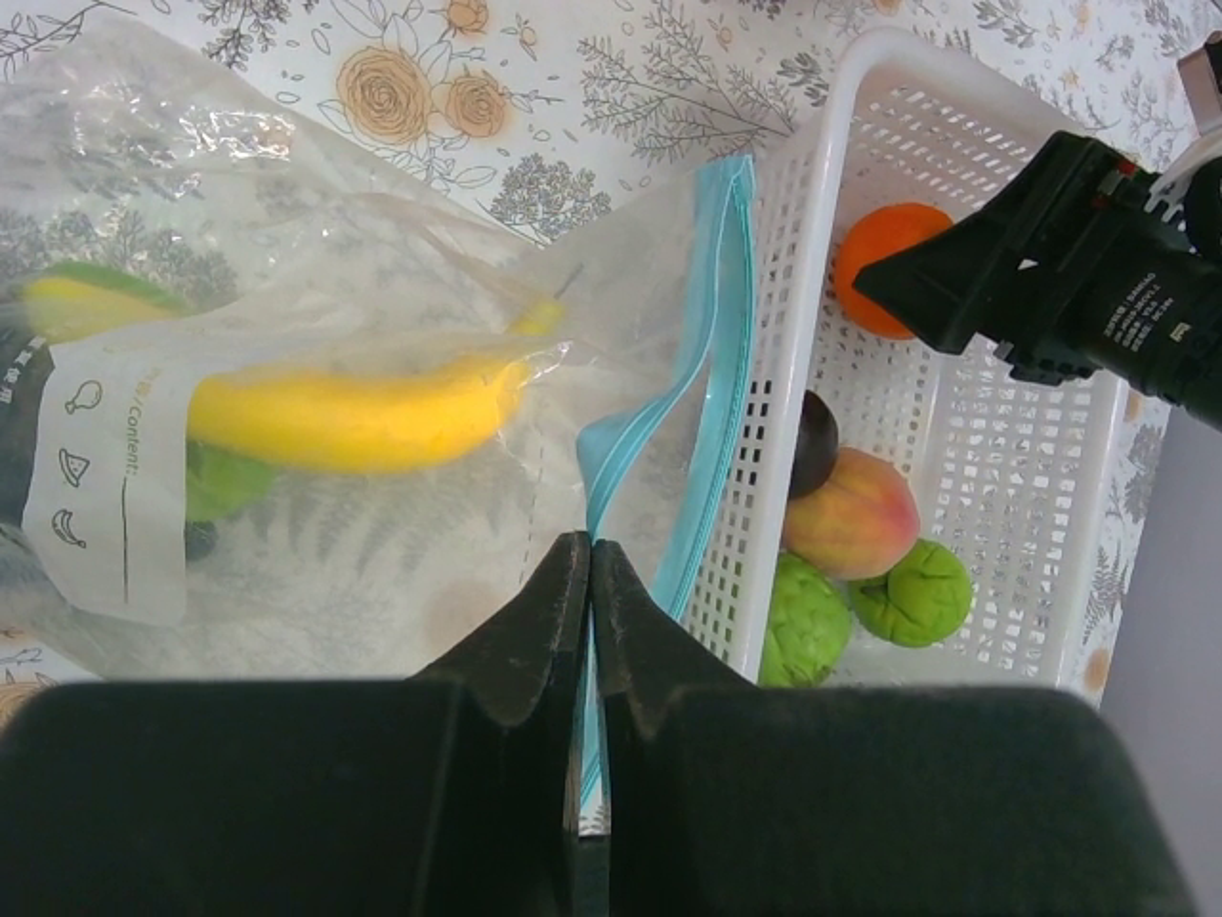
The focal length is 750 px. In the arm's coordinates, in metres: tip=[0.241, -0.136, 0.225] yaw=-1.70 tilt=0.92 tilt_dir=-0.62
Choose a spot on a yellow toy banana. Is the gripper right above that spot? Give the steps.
Yellow toy banana: pixel (354, 411)
Where the gripper would land: (385, 481)
Gap right in the image ≈ -0.012 m
Gap up in the image ≈ 0.026 m
Image right, in the arm's axes = (cos(yaw), sin(yaw)) = (cos(-1.70), sin(-1.70)) = (-0.129, -0.992)
Image up, in the arm's axes = (-sin(yaw), cos(yaw)) = (0.992, -0.129)
Move = gap right · image right + gap up · image up = -0.012 · (-0.129, -0.992) + 0.026 · (0.992, -0.129) = (0.027, 0.009) m
New position = tip + move = (0.241, -0.136) + (0.027, 0.009) = (0.268, -0.127) m
Distance to move = √(0.027² + 0.009²) = 0.028 m
Lined up (within 0.02 m)? 0.028 ≥ 0.02, so no
